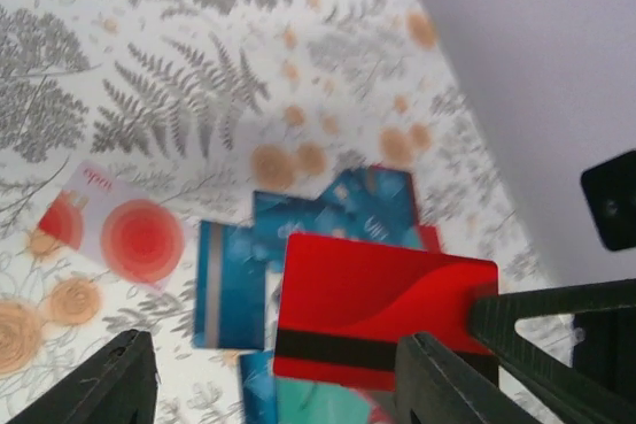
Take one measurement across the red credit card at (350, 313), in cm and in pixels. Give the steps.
Real size ≈ 7.3 cm
Edges: (280, 303), (466, 330)
Apparent size = √((466 - 280)² + (330 - 303)²) = 188 px
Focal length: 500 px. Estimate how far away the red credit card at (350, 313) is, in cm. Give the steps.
Depth = focal length · real size / apparent size = 500 · 7.3 / 188 = 19.4 cm
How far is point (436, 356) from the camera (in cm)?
8.0
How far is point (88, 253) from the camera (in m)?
0.298
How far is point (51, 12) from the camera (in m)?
0.336
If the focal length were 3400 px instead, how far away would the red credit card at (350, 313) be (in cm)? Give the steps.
Depth = focal length · real size / apparent size = 3400 · 7.3 / 188 = 132.0 cm
